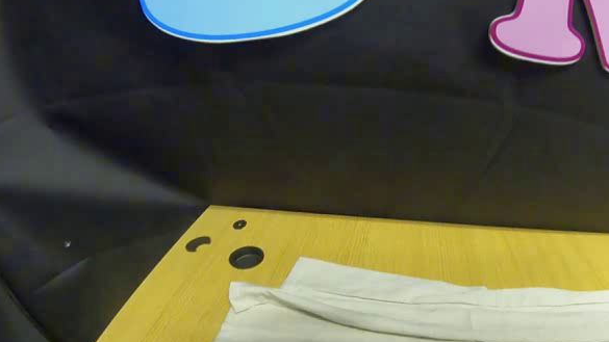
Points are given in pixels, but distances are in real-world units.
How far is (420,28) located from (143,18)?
1.104 feet

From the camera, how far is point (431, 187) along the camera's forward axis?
45.2 cm

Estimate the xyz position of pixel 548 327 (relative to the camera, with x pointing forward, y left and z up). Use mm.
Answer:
(274, -286, -205)

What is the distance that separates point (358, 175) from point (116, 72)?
40.1cm

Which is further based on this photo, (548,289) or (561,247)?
(561,247)

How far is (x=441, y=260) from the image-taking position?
433mm

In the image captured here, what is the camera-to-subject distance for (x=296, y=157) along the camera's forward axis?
1.541 ft

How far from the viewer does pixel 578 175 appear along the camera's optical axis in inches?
14.20

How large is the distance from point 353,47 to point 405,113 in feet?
0.361

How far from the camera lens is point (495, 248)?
439mm

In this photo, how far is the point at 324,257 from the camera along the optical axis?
0.466 m

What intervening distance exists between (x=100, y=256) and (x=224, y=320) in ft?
1.257

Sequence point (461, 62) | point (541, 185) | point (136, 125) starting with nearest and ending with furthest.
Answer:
point (461, 62), point (541, 185), point (136, 125)

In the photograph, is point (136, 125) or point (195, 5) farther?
point (136, 125)

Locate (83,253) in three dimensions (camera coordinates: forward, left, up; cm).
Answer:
(55.3, 45.9, -16.1)

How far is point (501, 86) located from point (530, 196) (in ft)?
0.696

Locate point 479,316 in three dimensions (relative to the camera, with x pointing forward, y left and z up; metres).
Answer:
(0.319, -0.204, -0.193)

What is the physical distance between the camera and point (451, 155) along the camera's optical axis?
15.91 inches

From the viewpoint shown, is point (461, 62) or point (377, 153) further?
point (377, 153)

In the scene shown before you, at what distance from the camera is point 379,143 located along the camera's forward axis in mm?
421

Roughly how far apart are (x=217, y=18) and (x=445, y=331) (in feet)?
1.578

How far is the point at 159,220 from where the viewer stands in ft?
1.956

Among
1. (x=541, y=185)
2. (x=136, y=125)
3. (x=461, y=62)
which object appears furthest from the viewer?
(x=136, y=125)
